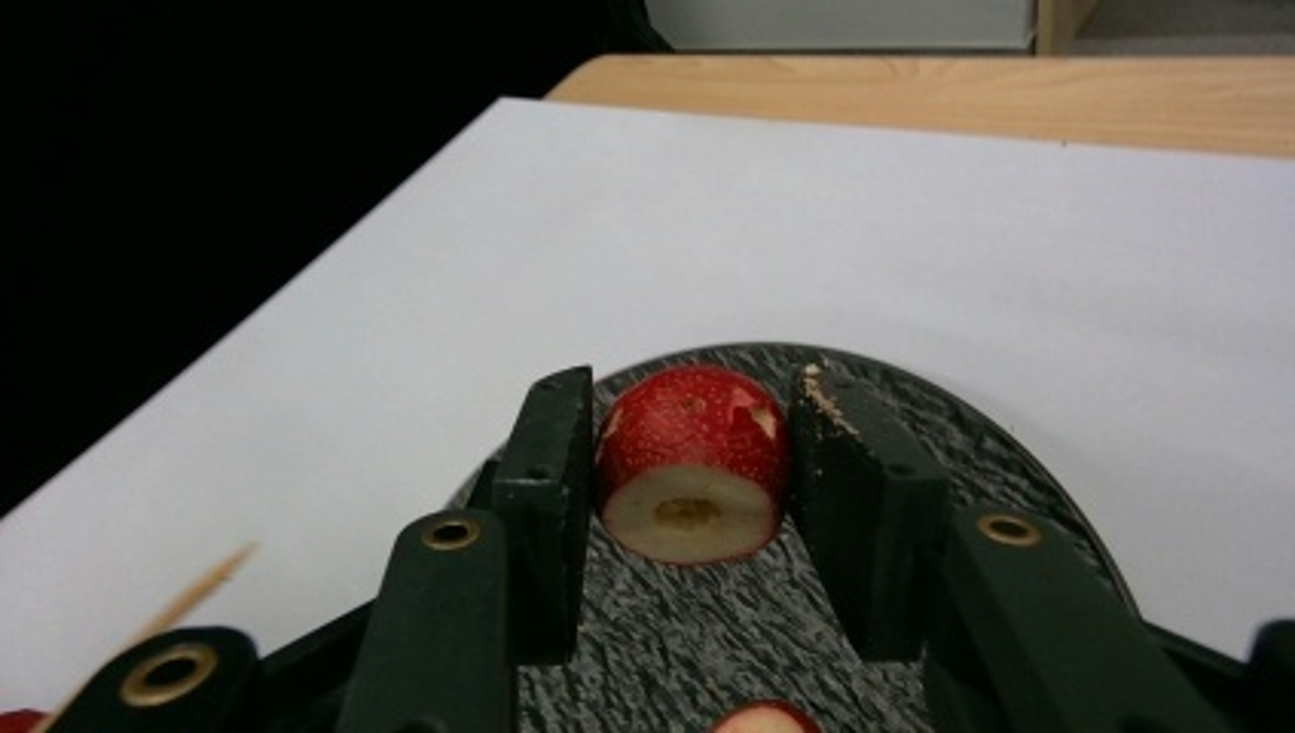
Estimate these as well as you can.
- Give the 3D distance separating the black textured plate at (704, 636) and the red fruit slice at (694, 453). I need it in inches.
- Roughly 4.6 inches.
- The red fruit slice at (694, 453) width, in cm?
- 2.7 centimeters, roughly.
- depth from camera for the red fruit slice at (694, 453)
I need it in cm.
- 9.1 centimeters from the camera.
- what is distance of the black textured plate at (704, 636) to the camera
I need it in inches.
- Depth: 7.4 inches.
